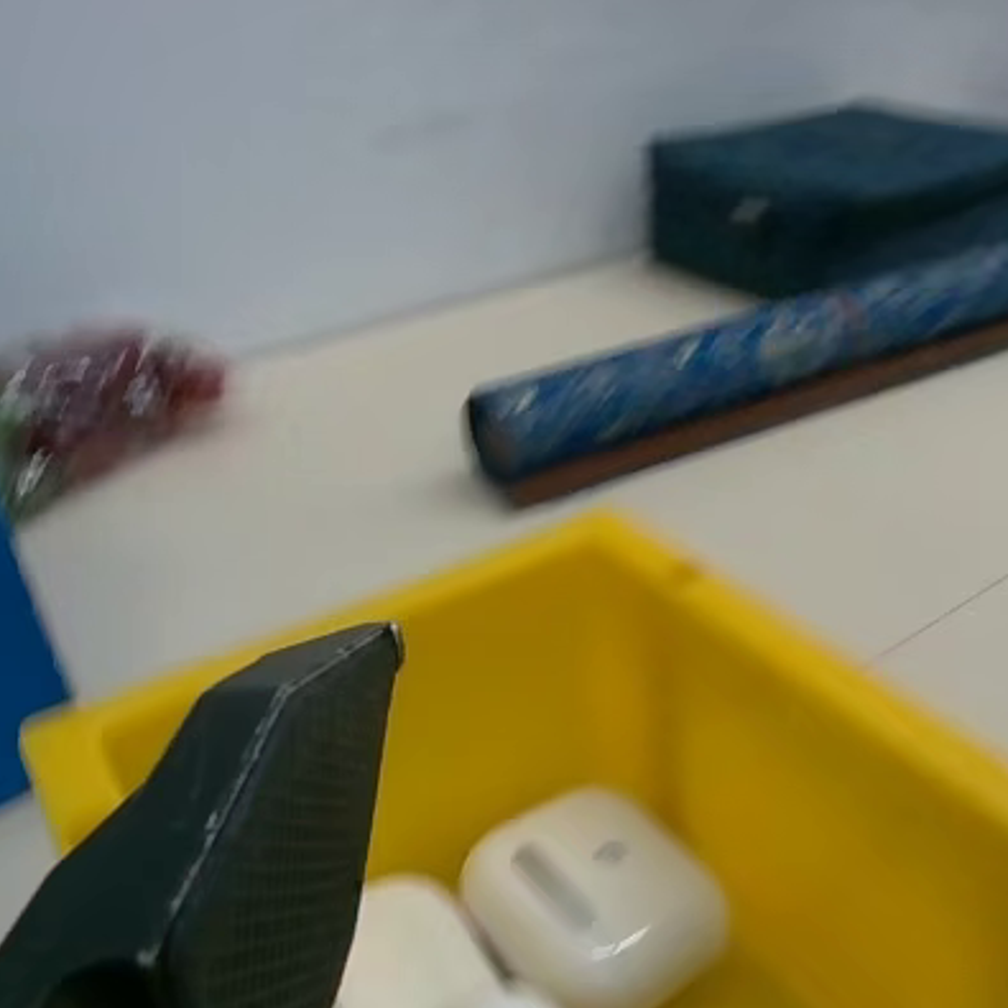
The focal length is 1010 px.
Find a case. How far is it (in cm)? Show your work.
Pixel: (590, 902)
Edges: (524, 811), (671, 998)
Apparent size = √((671 − 524)² + (998 − 811)²) = 238 px
True size ≈ 5.1 cm
Depth = focal length × true size ÷ apparent size = 1010 × 5.1 ÷ 238 = 21.6 cm
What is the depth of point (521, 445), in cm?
39.9
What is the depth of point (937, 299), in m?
0.51
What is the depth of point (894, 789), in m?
0.17
